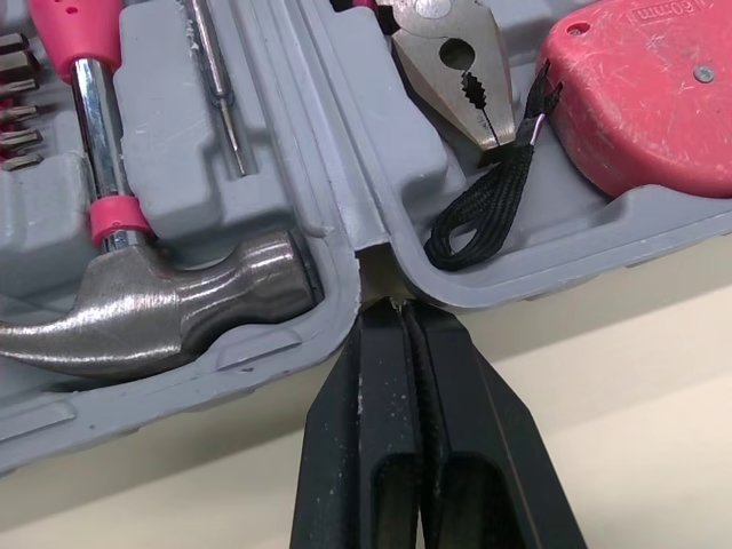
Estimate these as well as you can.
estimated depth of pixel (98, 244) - 10.0 cm
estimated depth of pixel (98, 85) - 11.2 cm
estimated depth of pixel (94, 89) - 11.1 cm
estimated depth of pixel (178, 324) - 9.0 cm
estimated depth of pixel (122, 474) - 9.3 cm
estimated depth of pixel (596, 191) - 10.6 cm
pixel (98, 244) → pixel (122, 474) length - 5.0 cm
